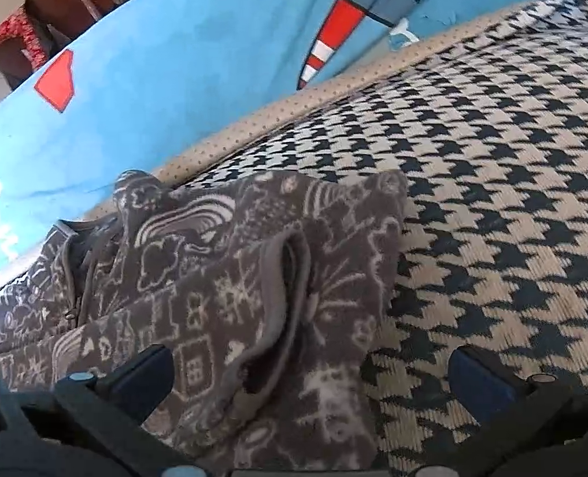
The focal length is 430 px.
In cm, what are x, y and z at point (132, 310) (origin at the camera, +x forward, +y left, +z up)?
(21.8, 8.7, -3.8)

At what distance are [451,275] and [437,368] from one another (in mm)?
43

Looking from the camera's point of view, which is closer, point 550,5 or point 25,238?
point 550,5

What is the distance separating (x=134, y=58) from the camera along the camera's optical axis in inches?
13.96

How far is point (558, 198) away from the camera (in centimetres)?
16.8

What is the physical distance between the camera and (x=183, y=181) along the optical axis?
0.371 metres

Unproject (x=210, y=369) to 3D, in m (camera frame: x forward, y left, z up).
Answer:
(0.179, 0.036, -0.057)

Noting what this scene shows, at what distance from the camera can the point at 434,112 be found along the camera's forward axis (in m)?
0.259

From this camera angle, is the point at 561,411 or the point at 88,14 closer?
the point at 561,411

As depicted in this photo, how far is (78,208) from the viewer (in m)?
0.417

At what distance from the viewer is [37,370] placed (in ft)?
0.809

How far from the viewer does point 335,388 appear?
0.121 meters

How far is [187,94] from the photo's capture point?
1.199ft

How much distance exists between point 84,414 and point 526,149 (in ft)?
0.724

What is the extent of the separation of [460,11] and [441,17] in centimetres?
1.9

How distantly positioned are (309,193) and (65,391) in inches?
7.09

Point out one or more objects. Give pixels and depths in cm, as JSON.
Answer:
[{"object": "bare seat", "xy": [565, 224], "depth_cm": 15.9}]

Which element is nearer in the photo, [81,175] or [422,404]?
[422,404]
